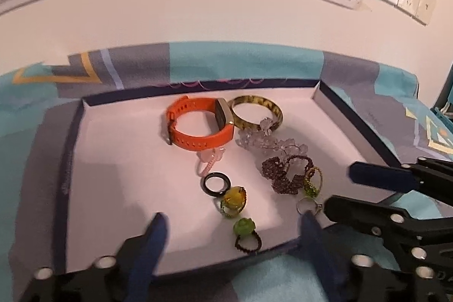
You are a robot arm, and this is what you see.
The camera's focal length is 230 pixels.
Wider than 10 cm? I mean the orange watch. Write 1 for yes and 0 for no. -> 0
